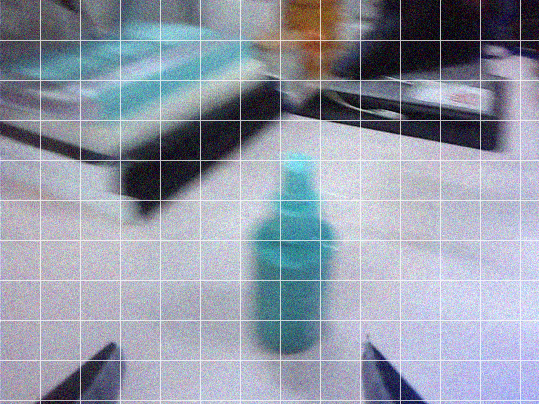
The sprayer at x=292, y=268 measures 3.8 cm across.
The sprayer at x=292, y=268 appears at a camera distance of 17.8 cm.
